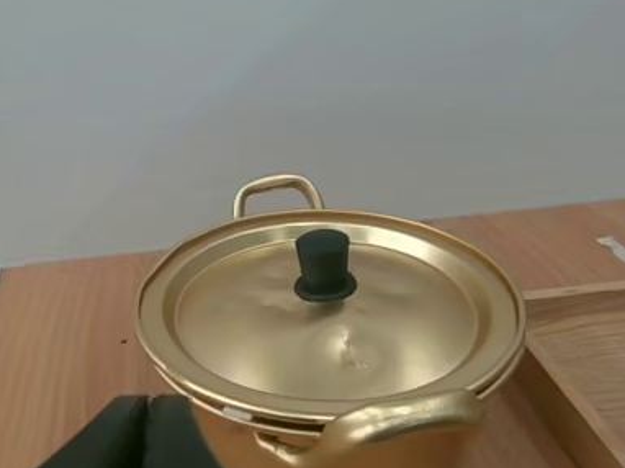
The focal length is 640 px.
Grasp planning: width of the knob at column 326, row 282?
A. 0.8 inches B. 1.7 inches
A

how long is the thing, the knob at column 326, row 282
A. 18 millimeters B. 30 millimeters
B

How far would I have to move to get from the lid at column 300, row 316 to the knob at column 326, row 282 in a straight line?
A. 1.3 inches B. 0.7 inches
B

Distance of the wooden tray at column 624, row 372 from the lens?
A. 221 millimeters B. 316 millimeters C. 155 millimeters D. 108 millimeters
B

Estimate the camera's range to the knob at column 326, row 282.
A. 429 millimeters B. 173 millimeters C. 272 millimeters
C

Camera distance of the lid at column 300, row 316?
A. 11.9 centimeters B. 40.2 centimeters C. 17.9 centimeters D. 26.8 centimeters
D

